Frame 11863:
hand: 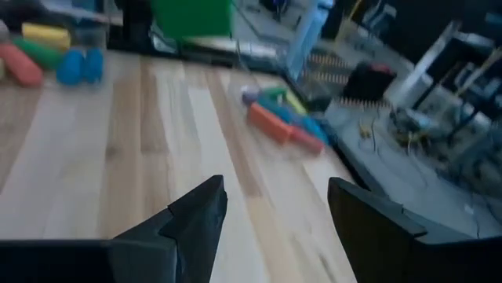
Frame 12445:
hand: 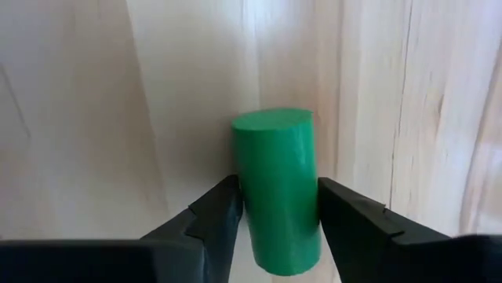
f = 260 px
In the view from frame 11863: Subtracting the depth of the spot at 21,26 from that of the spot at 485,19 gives 224.8 centimeters.
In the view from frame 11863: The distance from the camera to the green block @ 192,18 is 10.0 centimeters.
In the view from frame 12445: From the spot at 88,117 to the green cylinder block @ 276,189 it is 7.4 centimeters.
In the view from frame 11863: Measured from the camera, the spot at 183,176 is 35.0 centimeters away.
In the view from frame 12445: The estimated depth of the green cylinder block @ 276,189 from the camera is 8.9 centimeters.
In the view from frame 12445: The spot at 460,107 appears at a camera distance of 12.1 centimeters.
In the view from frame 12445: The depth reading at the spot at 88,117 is 9.4 centimeters.
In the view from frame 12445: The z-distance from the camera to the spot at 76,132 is 9.5 centimeters.
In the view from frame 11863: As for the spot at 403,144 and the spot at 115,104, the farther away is the spot at 403,144.
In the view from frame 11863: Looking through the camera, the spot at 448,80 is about 326.9 centimeters away.
